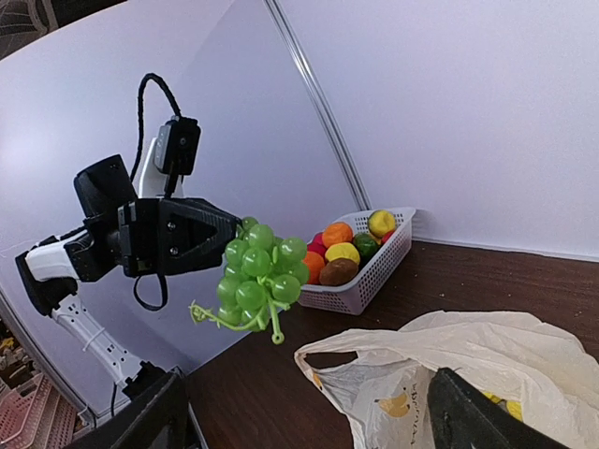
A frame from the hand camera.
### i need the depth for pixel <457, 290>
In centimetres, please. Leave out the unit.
57.5

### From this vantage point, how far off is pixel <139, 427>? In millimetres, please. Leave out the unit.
60

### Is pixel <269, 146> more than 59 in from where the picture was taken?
no

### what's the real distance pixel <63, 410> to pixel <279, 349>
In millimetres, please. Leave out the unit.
632

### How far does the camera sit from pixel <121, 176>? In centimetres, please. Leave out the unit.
29.9

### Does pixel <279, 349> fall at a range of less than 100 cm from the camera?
yes

